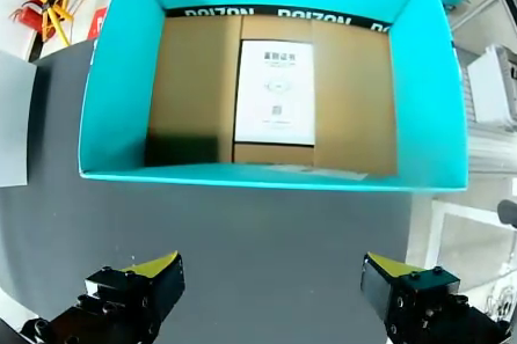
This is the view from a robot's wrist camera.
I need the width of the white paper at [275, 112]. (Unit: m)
0.111 metres
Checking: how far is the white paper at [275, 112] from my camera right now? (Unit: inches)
13.6 inches
